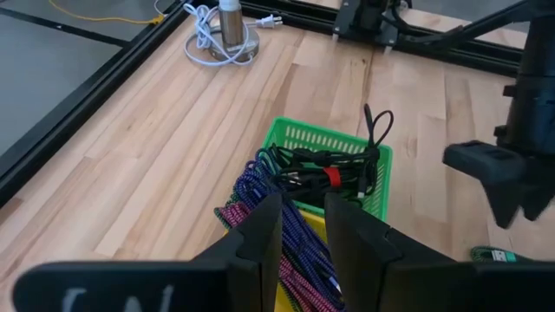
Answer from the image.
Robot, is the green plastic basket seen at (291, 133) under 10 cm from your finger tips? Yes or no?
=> No.
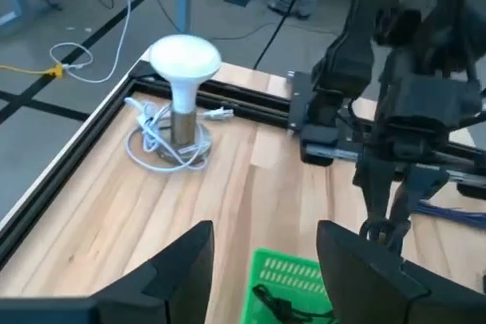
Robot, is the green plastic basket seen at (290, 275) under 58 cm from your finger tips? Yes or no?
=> Yes.
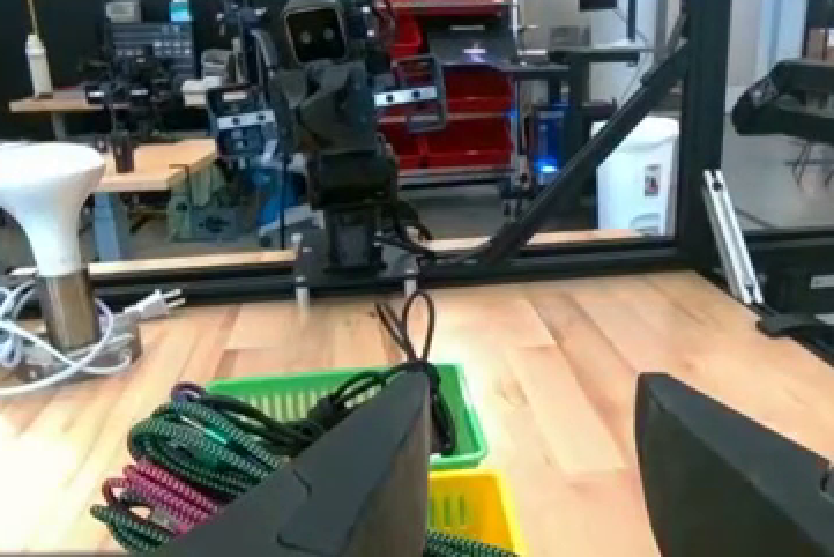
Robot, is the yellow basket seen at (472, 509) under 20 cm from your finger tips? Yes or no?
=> No.
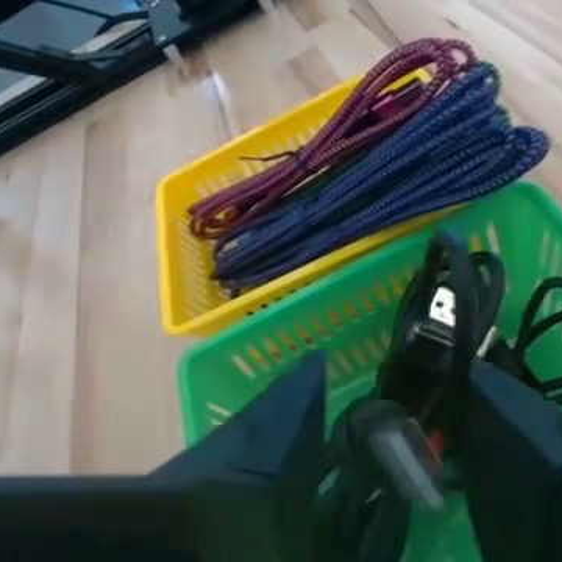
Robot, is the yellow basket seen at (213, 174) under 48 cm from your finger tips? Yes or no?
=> Yes.
